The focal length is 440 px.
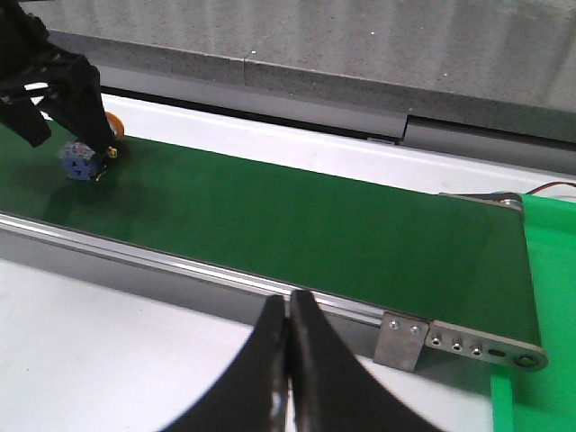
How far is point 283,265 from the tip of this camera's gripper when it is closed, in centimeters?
25.1

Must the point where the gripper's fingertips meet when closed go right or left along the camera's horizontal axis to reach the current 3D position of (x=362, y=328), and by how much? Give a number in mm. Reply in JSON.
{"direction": "right", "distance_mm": 62}

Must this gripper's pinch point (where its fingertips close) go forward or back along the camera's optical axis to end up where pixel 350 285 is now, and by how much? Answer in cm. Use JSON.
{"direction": "forward", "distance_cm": 23.7}

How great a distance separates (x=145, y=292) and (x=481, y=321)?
0.29 m

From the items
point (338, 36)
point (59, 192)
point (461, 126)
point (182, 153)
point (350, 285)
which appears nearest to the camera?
point (350, 285)

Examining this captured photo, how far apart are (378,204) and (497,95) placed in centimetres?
24.2

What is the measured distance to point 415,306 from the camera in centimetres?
34.0

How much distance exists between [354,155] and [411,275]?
277mm

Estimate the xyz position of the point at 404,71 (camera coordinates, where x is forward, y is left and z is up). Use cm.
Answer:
(58.3, -15.6, 17.5)

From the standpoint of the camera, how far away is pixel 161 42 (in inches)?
25.34

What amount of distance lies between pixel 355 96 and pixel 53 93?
358 millimetres

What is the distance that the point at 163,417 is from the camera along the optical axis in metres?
0.34

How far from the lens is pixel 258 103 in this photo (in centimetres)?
63.9

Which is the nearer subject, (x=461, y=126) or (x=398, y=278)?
(x=398, y=278)

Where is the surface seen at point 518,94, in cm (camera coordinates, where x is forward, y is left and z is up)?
(54.3, -28.4, 13.4)

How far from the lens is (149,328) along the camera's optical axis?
39.9 cm

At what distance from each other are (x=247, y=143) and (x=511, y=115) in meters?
0.34

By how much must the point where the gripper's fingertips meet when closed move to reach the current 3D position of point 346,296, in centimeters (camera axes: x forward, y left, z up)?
(22.9, -4.4, -3.9)

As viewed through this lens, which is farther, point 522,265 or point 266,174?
point 266,174

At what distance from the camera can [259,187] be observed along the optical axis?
0.44 m

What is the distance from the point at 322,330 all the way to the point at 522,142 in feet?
1.90

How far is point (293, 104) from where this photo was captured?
0.63m

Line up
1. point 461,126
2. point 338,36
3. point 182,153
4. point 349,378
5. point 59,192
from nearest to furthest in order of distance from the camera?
point 349,378 < point 59,192 < point 182,153 < point 461,126 < point 338,36

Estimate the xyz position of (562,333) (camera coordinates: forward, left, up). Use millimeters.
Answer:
(402, -250, -115)

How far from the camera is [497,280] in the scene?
1.181ft

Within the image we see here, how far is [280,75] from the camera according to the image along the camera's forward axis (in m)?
0.59

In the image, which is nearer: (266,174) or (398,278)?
(398,278)
